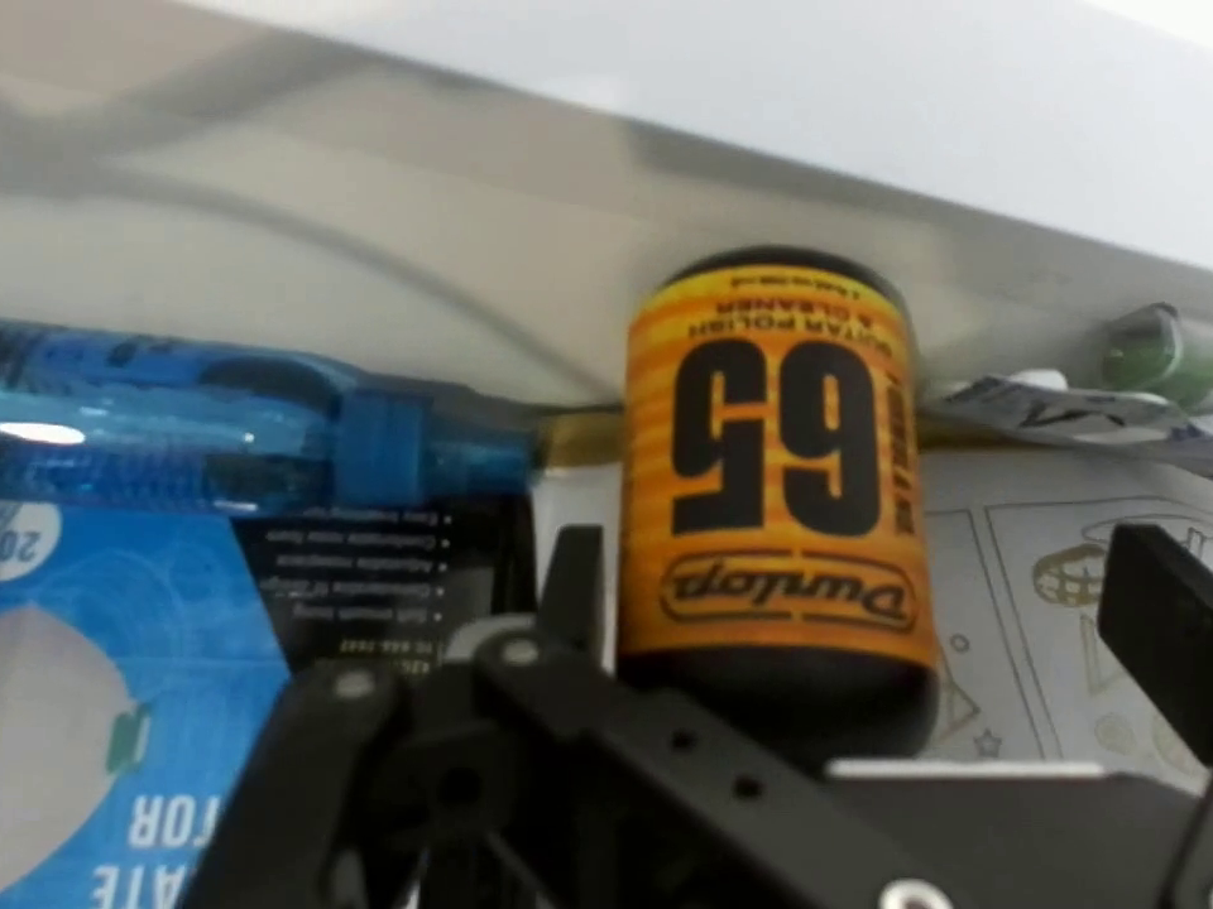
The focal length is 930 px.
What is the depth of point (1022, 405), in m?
0.17
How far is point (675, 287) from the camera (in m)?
0.15
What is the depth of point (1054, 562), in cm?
18.9
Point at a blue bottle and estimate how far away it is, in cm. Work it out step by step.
Location: (27, 412)
Edges: (182, 509), (201, 344)
Size in the image = sqrt((201 - 182)**2 + (509 - 344)**2) = 166 px
Real size ~ 3.1 cm
Depth = focal length * real size / size in the image = 930 * 3.1 / 166 = 17.4 cm
